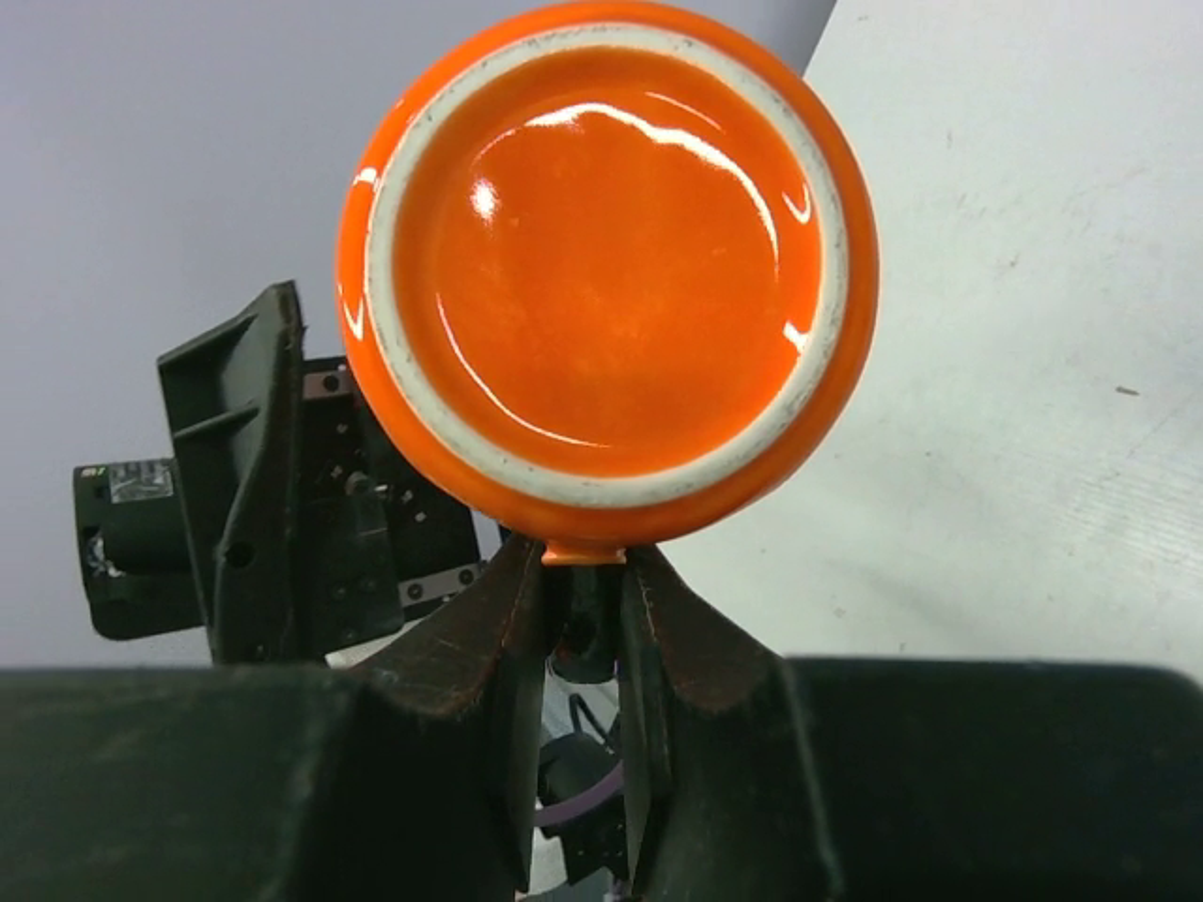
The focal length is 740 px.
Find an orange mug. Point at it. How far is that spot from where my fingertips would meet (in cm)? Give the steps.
Where the fingertips would meet: at (583, 541), depth: about 14.9 cm
Orange mug: at (608, 239), depth: about 10.9 cm
Forward = object depth - fingertip depth = 10.9 - 14.9 = -4.0 cm
Right of the fingertips: about 0.4 cm
Down from the fingertips: about -5.0 cm
Straight-line distance = sqrt(forward^2 + right^2 + down^2) = sqrt((-4.0)^2 + 0.4^2 + (-5.0)^2) = 6.4 cm
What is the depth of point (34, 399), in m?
0.516
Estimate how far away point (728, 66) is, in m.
0.105
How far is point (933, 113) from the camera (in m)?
0.598
